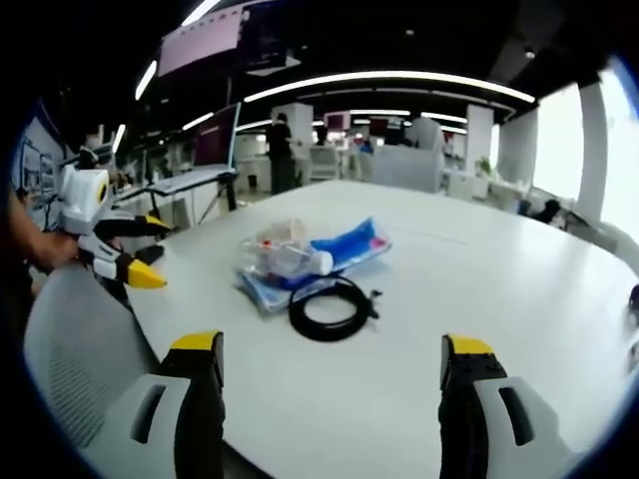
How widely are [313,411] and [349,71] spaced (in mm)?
4952

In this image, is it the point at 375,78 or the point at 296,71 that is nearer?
the point at 296,71

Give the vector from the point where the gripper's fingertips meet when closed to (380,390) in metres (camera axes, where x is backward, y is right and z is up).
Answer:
(-0.042, 0.041, -0.093)

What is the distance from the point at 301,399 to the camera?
16.2 cm

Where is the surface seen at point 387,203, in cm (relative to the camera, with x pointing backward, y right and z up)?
(-78.1, 22.5, 15.3)

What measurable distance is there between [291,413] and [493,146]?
637.6cm

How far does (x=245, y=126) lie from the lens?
4874 millimetres

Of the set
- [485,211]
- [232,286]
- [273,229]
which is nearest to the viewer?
[232,286]

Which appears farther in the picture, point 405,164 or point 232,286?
point 405,164

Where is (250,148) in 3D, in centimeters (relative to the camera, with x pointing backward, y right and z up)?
(-482.0, -204.0, 245.0)

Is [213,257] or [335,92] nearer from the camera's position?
[213,257]

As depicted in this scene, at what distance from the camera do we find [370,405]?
0.15m

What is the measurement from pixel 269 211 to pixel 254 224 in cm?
12.4

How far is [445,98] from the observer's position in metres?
3.93

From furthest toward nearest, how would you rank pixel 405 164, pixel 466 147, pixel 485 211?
pixel 466 147, pixel 405 164, pixel 485 211

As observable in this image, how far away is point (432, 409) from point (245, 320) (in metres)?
0.25

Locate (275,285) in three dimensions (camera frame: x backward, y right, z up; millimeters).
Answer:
(-315, -83, -66)

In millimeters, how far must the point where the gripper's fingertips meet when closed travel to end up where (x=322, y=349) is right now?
116

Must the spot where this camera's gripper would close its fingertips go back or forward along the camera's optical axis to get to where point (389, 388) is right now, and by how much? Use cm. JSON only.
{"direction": "forward", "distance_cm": 4.4}

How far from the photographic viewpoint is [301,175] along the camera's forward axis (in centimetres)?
379.7

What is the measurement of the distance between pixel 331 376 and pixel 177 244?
1.664ft

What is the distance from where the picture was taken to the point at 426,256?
41.3 cm

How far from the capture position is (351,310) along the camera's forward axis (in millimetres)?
280

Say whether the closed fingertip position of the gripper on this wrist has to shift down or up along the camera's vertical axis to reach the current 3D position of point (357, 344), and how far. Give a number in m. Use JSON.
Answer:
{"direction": "down", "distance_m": 0.065}

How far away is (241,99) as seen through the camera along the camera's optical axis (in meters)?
4.40

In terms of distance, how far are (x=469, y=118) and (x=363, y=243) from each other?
5992 millimetres

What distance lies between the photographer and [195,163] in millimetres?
768
